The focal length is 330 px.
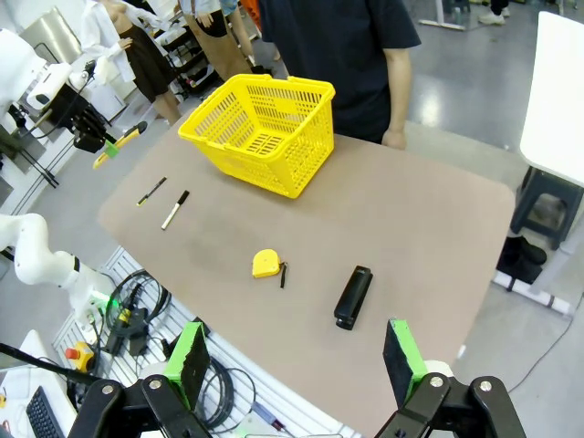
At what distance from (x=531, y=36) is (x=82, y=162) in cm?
525.0

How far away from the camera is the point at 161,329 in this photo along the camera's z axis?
35.30 inches

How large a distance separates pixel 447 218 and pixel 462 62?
2454 mm

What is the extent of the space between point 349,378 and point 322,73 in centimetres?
79.5

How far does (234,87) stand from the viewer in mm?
877

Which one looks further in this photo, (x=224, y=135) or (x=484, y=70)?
(x=484, y=70)

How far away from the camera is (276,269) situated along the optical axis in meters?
0.690

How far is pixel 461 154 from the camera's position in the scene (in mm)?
1845

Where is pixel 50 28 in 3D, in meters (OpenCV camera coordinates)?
(-3.131, -2.578, 2.879)

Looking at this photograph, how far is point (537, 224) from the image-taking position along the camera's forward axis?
1365mm

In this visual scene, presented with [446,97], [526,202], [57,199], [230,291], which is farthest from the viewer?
[57,199]

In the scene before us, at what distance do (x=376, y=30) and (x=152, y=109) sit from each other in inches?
122.01

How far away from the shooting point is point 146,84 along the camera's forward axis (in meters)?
2.206

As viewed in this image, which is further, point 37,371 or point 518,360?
point 518,360

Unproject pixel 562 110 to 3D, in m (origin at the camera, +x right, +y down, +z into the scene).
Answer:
(0.807, -0.347, 0.701)

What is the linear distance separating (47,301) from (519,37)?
5.103 meters

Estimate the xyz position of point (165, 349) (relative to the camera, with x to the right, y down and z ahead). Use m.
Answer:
(-0.342, 0.332, 0.812)

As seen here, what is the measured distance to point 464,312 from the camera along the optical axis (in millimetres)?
535

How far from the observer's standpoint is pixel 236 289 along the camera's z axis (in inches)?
28.23

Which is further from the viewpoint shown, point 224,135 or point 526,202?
point 526,202

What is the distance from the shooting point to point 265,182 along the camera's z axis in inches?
31.66

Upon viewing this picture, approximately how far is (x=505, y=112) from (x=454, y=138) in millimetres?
519

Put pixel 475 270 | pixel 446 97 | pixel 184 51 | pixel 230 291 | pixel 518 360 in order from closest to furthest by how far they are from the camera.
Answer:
1. pixel 475 270
2. pixel 230 291
3. pixel 518 360
4. pixel 446 97
5. pixel 184 51
